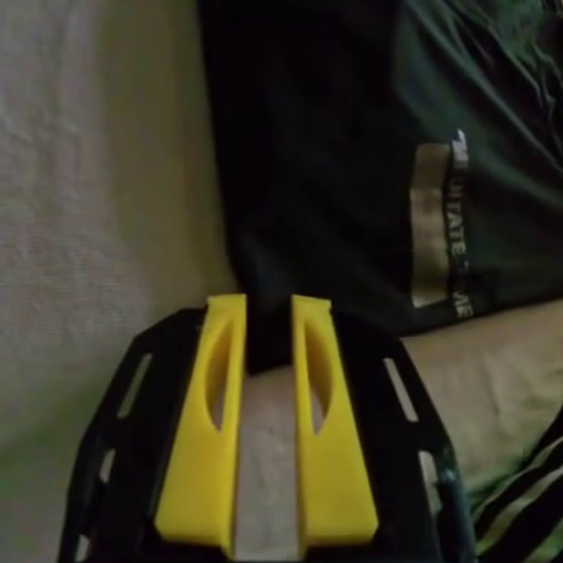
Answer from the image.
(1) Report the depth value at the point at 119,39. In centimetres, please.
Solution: 15.8
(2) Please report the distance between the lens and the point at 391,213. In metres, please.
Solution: 0.191
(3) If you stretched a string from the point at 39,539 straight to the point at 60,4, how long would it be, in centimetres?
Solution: 26.0
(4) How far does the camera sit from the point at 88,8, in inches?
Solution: 5.9
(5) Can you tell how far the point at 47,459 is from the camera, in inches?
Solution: 5.5
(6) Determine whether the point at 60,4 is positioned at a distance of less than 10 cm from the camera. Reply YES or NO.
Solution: NO
